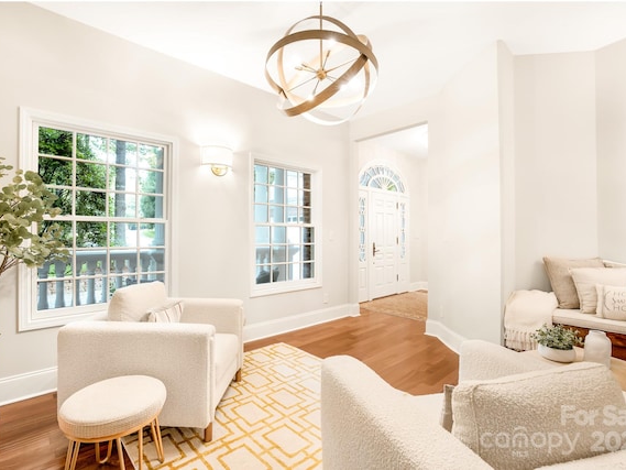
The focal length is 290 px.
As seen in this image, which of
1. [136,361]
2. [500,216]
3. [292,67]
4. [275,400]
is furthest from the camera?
[292,67]

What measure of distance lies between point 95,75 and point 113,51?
0.29 meters

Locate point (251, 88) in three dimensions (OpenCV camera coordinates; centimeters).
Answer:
(-71, -171, 348)

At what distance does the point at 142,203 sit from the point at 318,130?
94.4 inches

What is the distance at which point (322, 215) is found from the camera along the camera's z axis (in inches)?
164

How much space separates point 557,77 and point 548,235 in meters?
1.58

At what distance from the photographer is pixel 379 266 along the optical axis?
573cm

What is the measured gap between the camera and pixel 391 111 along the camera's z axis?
4025 mm

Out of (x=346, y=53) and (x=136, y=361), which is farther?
(x=346, y=53)

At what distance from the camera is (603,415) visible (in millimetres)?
708

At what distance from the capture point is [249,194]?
344cm

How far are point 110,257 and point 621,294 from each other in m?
4.24

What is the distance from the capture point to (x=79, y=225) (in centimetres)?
260

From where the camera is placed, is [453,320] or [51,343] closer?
[51,343]

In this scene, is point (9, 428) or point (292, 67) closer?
point (9, 428)

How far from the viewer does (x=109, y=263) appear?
2705mm

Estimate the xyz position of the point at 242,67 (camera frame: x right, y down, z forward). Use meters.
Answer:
(-0.73, -1.76, 3.13)

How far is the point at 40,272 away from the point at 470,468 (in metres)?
3.13

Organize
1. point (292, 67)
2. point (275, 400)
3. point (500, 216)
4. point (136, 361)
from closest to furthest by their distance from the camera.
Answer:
point (136, 361) < point (275, 400) < point (500, 216) < point (292, 67)

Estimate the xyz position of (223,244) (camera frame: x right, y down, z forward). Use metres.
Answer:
(-0.97, 0.11, 3.27)

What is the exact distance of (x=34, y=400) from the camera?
2.26m

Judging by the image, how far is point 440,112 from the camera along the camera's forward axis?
3.48m

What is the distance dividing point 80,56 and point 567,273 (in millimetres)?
4588
